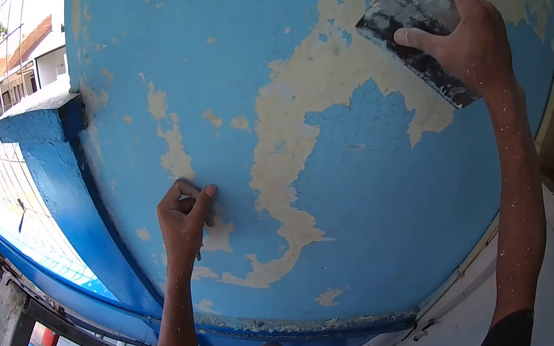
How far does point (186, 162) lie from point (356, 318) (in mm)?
794

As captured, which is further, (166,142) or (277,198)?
(277,198)

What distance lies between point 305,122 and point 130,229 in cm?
41.2

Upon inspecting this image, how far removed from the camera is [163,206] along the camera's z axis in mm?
310

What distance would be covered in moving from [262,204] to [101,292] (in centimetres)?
89.1

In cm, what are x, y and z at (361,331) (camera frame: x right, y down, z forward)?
(31.9, 60.9, 70.9)

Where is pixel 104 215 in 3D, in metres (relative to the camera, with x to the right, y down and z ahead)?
(-0.351, 0.090, 0.378)

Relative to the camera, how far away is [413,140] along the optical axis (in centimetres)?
30.1

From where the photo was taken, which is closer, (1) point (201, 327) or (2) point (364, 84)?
(2) point (364, 84)

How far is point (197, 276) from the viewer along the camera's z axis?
518mm

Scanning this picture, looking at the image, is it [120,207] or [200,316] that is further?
[200,316]

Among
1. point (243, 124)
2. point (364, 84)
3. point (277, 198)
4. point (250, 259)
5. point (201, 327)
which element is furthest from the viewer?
point (201, 327)

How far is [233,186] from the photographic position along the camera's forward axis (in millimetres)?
350

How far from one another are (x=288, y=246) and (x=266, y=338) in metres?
0.555

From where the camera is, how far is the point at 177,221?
30.9 centimetres

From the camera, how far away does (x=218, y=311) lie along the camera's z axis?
686mm

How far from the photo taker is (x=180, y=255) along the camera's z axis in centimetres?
30.0

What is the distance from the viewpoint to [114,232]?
0.412 m

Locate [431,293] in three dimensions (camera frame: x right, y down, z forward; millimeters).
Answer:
(576, 460, 655)

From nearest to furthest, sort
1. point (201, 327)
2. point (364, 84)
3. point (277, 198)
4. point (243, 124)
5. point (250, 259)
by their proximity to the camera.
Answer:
point (364, 84)
point (243, 124)
point (277, 198)
point (250, 259)
point (201, 327)

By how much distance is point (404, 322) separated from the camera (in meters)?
0.722

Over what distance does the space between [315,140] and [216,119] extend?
131 millimetres

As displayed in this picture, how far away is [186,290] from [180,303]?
2.4cm
